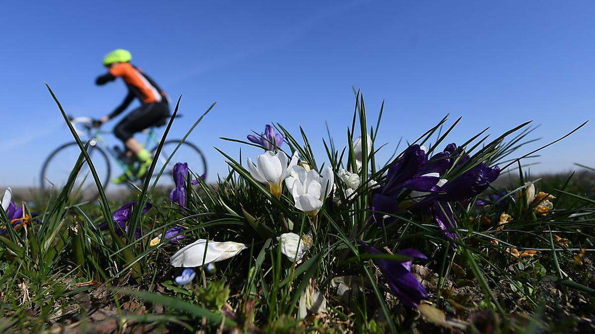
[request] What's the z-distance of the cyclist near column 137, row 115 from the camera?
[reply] ~4004 mm
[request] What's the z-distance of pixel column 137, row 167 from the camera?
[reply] ~4089 mm
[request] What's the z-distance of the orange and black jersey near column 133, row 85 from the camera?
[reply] ~4051 mm
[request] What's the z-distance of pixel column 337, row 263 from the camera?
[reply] ~1135 mm
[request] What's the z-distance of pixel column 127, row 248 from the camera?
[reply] ~1159 mm
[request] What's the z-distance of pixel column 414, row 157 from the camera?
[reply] ~1118 mm
